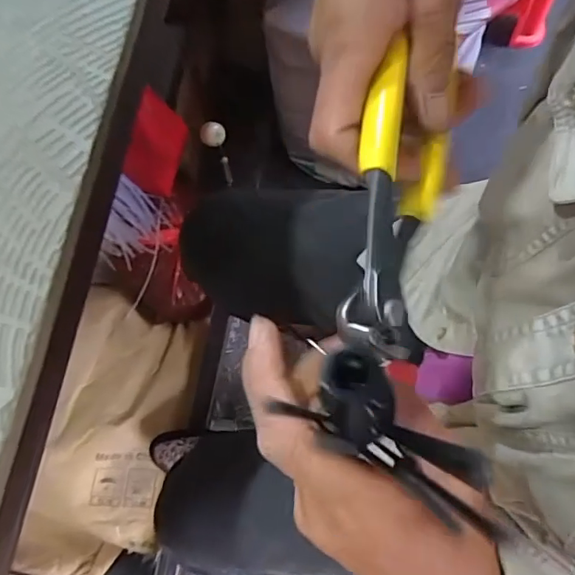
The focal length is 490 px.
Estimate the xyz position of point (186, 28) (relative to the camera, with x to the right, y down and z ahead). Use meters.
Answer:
(-0.232, -0.595, 1.121)

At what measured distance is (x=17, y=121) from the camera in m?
0.294

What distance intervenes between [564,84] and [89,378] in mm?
891

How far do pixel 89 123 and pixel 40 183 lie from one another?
0.151ft

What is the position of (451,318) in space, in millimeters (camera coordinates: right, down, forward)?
(130, 25, 386)

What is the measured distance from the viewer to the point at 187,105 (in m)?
1.133

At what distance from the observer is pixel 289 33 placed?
828 mm

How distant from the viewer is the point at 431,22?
176 millimetres

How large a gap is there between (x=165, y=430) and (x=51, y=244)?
664 mm

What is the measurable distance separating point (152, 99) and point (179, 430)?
1.775 feet

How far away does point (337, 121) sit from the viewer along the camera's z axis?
0.580 ft

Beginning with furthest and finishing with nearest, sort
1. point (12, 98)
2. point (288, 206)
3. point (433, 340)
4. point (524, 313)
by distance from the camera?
point (288, 206), point (433, 340), point (12, 98), point (524, 313)

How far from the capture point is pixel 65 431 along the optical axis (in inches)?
34.51

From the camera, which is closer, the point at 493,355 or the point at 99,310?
the point at 493,355

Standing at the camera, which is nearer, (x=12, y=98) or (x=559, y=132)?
(x=559, y=132)

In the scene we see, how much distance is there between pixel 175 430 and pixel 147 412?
75 millimetres

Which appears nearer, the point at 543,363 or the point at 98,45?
the point at 543,363

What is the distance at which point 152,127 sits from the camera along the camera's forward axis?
737 millimetres

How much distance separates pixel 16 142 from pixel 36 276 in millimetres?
87

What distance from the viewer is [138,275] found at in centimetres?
97.4

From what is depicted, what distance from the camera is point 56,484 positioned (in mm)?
848

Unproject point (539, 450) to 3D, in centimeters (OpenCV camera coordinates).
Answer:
(11.9, 7.7, 23.1)

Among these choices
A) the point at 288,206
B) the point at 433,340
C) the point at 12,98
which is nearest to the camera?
the point at 12,98
